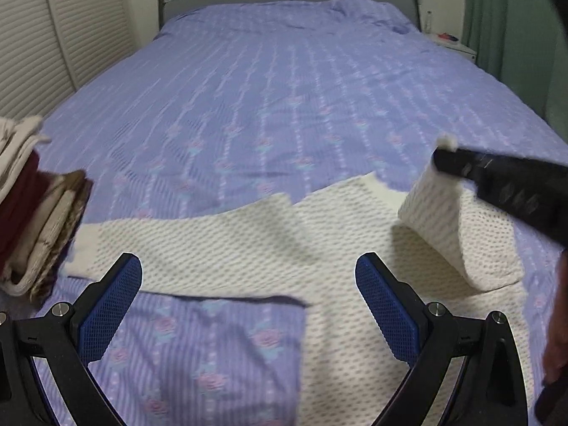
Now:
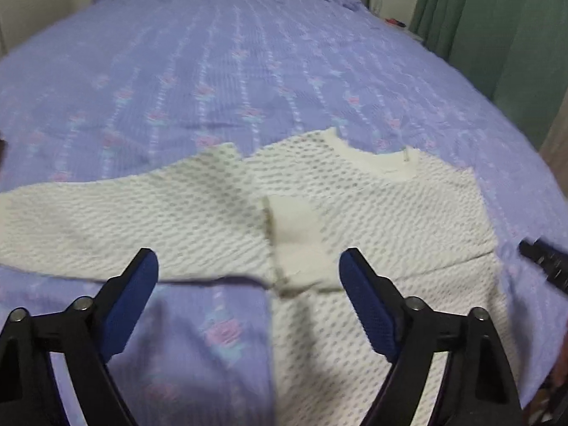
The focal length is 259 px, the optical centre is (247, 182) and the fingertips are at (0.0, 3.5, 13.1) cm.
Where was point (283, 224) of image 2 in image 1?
[324, 257]
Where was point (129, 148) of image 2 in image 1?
[201, 193]
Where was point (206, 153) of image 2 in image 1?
[263, 201]
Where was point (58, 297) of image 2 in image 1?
[144, 307]
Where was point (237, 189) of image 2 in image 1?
[287, 229]
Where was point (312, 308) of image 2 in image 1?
[338, 324]
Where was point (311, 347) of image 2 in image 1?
[333, 354]
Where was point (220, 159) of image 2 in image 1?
[274, 206]
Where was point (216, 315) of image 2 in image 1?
[263, 325]
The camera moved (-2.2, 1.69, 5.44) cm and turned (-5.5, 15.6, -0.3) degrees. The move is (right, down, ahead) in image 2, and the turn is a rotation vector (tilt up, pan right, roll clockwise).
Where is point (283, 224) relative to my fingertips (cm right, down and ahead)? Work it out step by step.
Same point in image 1: (324, 257)
Lens distortion: too large to triangulate
Depth ≈ 19.4 cm
Right of the camera = (x − centre x) × depth ÷ focal length = (283 − 247) × 19.4 ÷ 259 = 2.7 cm
Down from the camera = (y − centre y) × depth ÷ focal length = (224 − 182) × 19.4 ÷ 259 = 3.1 cm
Offset = (right, down, depth) − fingertips = (2.7, 3.1, 19.4) − (0.0, 3.5, 13.1) = (2.7, -0.4, 6.3) cm
Between the fingers? no
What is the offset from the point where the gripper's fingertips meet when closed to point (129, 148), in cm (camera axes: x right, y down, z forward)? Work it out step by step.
Same point in image 1: (201, 193)
Lens distortion: too large to triangulate
Depth ≈ 23.3 cm
Right of the camera ≈ -11.6 cm
Down from the camera ≈ -3.3 cm
Offset = (right, down, depth) − fingertips = (-11.6, -3.3, 23.3) − (0.0, 3.5, 13.1) = (-11.6, -6.8, 10.2) cm
Between the fingers? no
